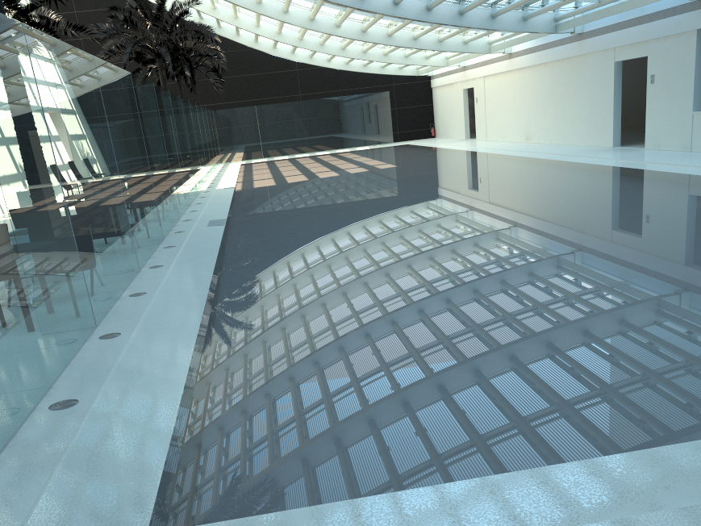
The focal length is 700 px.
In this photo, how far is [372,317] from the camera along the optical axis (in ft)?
20.4

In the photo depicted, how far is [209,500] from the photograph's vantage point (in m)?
3.31

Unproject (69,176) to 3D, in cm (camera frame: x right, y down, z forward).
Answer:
(-263, -79, 685)

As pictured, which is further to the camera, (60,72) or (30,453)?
(60,72)

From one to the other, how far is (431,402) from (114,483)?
6.11ft

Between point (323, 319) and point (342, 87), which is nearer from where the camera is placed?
point (323, 319)

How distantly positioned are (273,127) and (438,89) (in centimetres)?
900

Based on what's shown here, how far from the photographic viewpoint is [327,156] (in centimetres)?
3436

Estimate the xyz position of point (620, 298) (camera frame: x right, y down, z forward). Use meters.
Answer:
(2.29, 0.30, 5.95)

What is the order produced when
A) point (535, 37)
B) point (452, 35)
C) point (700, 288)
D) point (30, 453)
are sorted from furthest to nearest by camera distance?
1. point (452, 35)
2. point (535, 37)
3. point (700, 288)
4. point (30, 453)

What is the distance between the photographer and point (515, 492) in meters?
3.05

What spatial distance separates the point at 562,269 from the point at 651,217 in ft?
9.91

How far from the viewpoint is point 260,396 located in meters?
4.61

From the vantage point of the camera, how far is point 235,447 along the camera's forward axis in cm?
387

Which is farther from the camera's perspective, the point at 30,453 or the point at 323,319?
the point at 323,319

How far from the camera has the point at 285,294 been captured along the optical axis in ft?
24.5

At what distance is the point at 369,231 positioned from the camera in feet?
35.9

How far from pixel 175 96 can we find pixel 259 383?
15166mm

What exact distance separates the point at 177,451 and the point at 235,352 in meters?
1.78

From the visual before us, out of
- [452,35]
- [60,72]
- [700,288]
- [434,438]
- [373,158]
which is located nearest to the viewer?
[434,438]

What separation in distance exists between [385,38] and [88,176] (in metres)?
21.4

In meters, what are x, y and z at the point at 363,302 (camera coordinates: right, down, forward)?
(0.12, 0.38, 6.78)

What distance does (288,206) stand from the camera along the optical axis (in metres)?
15.5
